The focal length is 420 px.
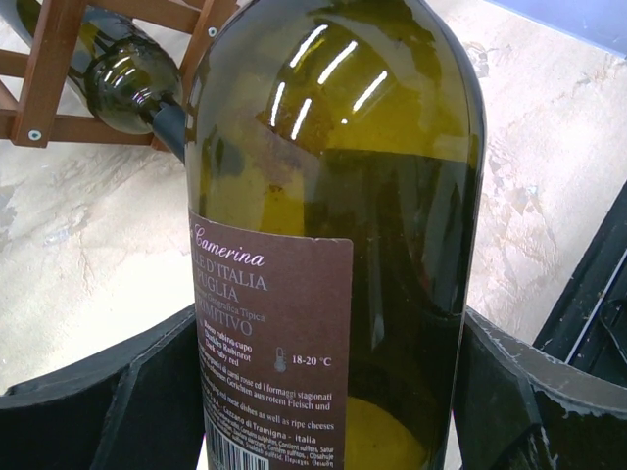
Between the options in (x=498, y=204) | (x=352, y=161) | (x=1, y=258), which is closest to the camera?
(x=352, y=161)

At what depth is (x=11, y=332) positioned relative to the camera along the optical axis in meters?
0.340

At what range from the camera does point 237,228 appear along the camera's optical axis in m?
0.085

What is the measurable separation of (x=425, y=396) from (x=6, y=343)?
1.153 feet

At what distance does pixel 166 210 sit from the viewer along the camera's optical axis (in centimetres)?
37.9

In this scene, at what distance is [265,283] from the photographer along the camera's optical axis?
0.084 meters

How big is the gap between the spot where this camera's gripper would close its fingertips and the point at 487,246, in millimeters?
224

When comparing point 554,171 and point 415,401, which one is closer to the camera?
point 415,401

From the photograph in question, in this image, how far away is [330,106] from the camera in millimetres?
78

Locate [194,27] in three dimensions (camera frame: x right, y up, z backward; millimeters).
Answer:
(-96, 168, -352)

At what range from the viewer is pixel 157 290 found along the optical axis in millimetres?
343

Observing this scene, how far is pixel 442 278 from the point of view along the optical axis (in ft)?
0.299

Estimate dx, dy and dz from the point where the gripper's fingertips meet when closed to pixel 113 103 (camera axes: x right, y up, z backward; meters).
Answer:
(-0.151, 0.120, -0.170)

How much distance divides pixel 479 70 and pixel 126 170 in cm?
35.9

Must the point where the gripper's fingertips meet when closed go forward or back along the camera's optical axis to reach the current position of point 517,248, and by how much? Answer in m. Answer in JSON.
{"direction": "forward", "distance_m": 0.176}

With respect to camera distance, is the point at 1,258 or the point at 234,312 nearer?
the point at 234,312

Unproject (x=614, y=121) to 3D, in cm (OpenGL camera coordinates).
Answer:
(28.6, 10.8, -37.3)

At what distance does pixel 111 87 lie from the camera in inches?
12.42

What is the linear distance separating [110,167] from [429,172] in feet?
1.281

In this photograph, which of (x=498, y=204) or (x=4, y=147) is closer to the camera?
(x=498, y=204)

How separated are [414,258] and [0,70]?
434mm

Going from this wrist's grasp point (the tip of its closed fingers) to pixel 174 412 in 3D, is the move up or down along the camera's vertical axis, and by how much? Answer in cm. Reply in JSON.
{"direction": "down", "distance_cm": 1.9}

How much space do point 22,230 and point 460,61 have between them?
16.08 inches

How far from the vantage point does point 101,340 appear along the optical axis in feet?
1.077

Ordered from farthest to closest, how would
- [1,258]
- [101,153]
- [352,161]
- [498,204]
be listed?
[101,153] > [1,258] > [498,204] > [352,161]

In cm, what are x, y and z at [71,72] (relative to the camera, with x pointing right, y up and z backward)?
(-17.3, 11.6, -32.0)

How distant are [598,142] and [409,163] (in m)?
0.381
